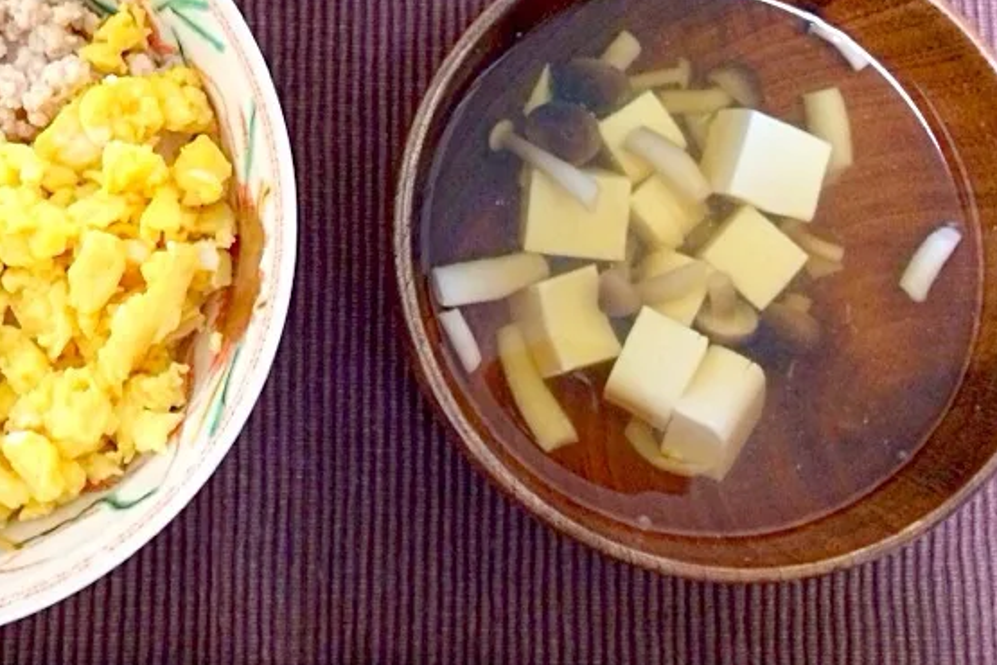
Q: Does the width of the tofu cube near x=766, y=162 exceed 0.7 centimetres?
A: Yes.
